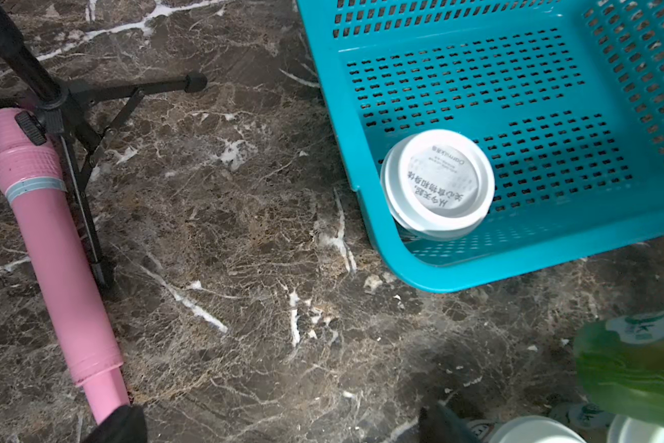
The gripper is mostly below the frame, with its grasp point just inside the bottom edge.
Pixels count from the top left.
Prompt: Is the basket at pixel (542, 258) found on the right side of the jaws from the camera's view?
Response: Yes

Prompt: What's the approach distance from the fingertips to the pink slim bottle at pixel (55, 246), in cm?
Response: Roughly 14.7 centimeters.

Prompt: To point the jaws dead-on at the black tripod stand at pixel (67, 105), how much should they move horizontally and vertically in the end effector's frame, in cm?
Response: Move the gripper 13.9 centimeters left and 5.3 centimeters up.

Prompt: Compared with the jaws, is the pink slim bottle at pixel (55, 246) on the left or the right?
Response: Should be left.

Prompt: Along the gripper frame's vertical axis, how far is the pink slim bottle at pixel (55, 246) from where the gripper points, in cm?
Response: The up/down move of the end effector in its own frame that lines it up with the pink slim bottle at pixel (55, 246) is 3.3 centimeters down.

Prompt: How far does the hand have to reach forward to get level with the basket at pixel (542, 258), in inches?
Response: 3.8 inches along the approach axis.

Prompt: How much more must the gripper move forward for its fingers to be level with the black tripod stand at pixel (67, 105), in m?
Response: Still 0.170 meters.

